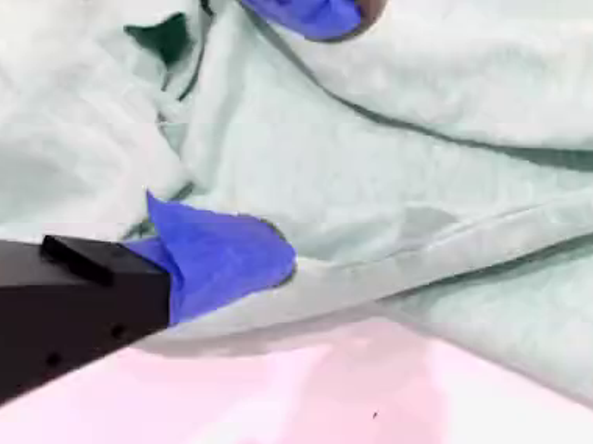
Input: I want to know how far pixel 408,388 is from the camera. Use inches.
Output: 6.7 in
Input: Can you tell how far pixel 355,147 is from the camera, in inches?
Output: 7.3 in
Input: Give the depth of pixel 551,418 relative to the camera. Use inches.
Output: 5.9 in
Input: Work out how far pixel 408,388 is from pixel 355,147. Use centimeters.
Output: 7.3 cm
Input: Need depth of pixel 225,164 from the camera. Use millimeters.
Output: 203 mm
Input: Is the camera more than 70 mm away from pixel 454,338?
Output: Yes
